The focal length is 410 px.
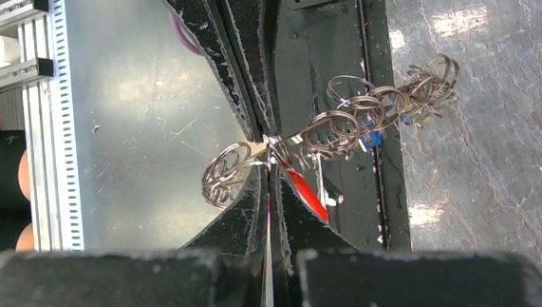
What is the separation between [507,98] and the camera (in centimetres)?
38.0

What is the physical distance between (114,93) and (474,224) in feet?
1.644

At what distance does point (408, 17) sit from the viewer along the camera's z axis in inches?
16.27

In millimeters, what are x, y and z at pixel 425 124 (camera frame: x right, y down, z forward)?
(158, -30, 415)

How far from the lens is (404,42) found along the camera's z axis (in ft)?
1.369

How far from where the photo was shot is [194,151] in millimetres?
545

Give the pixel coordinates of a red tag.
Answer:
(306,193)

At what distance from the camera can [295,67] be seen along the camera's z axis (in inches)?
18.45

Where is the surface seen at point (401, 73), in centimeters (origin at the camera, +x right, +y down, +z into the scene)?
(13.7, -8.4, 42.1)

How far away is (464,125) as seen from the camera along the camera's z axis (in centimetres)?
39.8

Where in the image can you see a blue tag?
(369,141)

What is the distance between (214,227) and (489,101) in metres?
0.375

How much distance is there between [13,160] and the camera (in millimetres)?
816

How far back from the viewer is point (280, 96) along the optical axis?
48.0 centimetres

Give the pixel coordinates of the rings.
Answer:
(361, 110)

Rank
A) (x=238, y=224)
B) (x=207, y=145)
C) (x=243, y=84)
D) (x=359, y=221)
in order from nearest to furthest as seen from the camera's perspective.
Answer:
(x=238, y=224)
(x=243, y=84)
(x=359, y=221)
(x=207, y=145)

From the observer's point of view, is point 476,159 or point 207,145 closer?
point 476,159

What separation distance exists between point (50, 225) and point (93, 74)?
26.6cm

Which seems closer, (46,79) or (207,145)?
(207,145)

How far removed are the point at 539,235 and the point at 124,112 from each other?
0.528 meters
